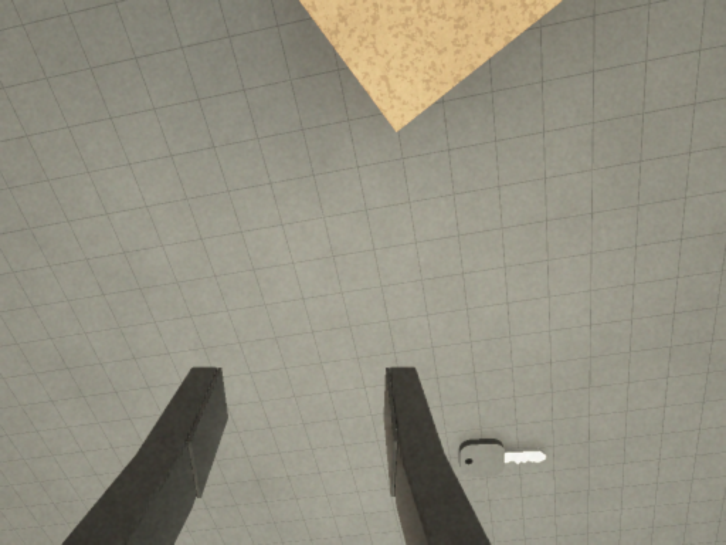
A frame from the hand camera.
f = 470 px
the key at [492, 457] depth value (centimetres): 22.1
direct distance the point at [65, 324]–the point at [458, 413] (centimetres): 17.6
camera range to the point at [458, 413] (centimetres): 21.5
